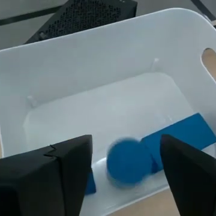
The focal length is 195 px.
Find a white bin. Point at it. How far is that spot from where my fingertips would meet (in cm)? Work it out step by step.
Where the fingertips would meet: at (126, 144), depth ~ 11.0 cm
White bin: at (4, 72), depth ~ 15.9 cm
Ahead = object depth - fingertip depth = 15.9 - 11.0 = 4.9 cm
Right of the fingertips ~ -9.5 cm
Down from the fingertips ~ -5.0 cm
Total distance = sqrt(ahead**2 + right**2 + down**2) = sqrt(4.9**2 + (-9.5)**2 + (-5.0)**2) = 11.8 cm
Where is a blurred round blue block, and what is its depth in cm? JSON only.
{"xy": [125, 161], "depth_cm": 13.0}
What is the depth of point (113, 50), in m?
0.182
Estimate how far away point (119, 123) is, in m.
0.211
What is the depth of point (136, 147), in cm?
13.4
